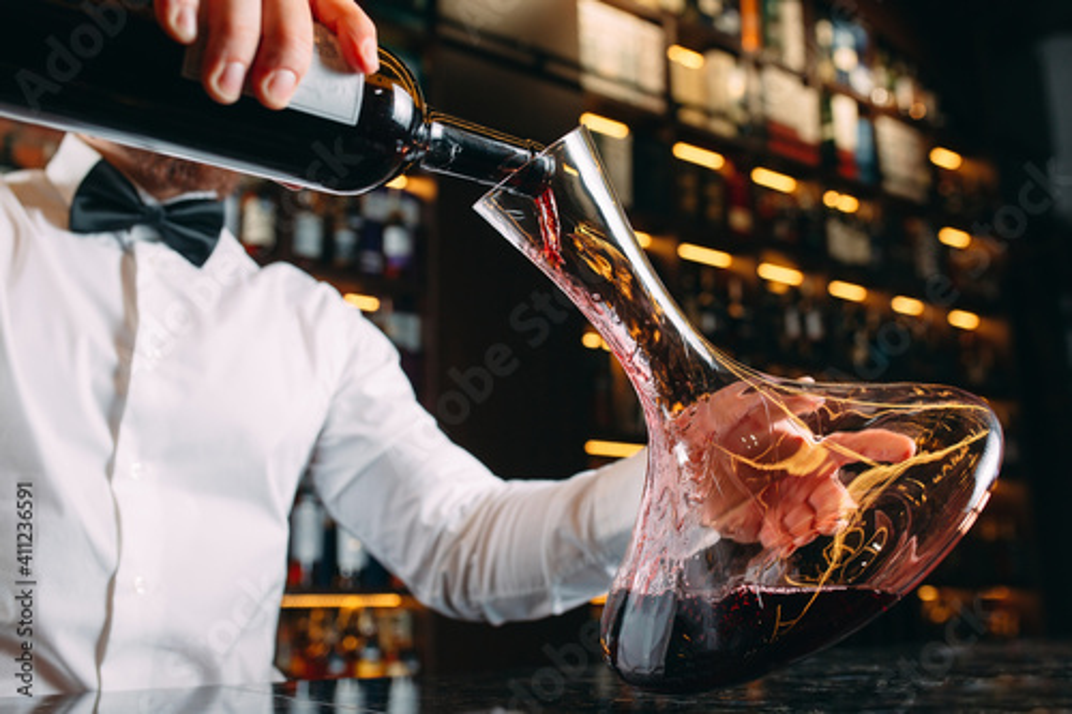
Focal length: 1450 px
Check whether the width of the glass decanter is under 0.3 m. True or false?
true

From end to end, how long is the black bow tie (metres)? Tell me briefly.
About 0.111 m, I think.

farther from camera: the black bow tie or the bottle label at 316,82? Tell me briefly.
The black bow tie, I'd say.

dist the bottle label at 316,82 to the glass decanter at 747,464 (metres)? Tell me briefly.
Roughly 0.254 m.

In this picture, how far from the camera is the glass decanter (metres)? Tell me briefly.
Roughly 0.644 m.

